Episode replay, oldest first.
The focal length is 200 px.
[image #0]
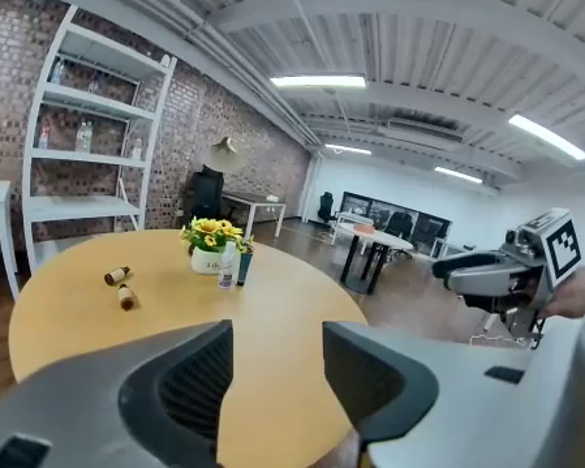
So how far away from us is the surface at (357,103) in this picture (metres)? Approximately 3.26 metres.
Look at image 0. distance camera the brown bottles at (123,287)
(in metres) Approximately 0.37 metres.
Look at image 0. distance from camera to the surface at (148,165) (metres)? Approximately 1.40 metres.
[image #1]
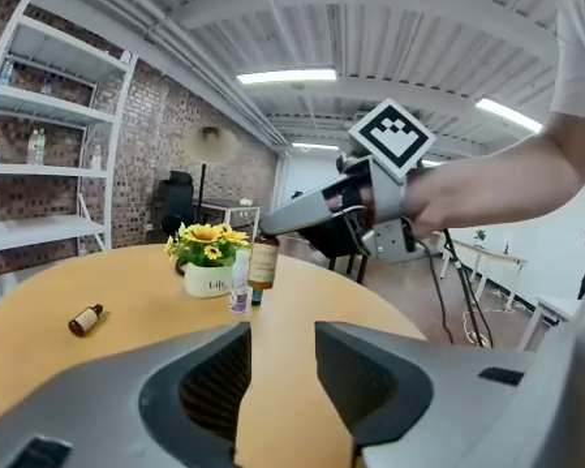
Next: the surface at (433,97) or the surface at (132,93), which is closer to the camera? The surface at (132,93).
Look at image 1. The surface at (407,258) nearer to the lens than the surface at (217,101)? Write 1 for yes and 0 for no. 1
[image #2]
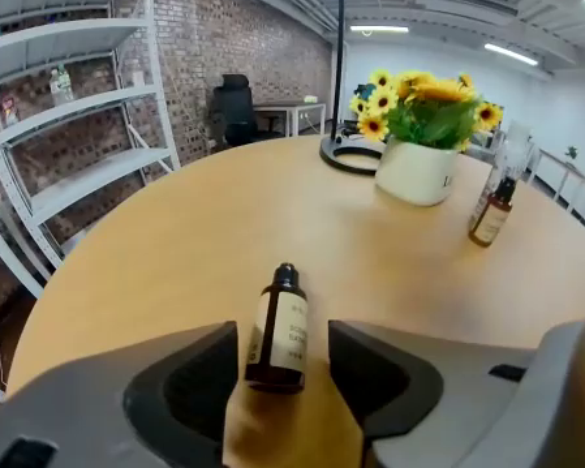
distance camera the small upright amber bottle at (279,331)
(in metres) Approximately 0.09 metres.
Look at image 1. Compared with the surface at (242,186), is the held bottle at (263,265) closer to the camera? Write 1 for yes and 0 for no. 1
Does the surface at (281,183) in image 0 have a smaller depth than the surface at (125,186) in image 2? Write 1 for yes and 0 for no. 0
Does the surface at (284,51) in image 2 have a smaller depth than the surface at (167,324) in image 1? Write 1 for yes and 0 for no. 0
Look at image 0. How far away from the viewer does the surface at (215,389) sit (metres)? Approximately 0.09 metres.
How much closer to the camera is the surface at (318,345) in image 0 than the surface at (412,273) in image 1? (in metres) 2.97 metres.
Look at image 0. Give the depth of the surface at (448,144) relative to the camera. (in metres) Approximately 2.81 metres.
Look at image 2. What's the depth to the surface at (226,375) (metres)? Approximately 0.08 metres.
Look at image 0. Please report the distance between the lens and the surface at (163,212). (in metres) Approximately 2.31 metres.
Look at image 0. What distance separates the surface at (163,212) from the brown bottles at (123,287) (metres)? Approximately 2.37 metres.
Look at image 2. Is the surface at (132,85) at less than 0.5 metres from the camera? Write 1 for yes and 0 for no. 0
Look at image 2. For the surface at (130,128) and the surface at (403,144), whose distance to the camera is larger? The surface at (130,128).
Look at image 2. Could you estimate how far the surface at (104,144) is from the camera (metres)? Approximately 1.08 metres.
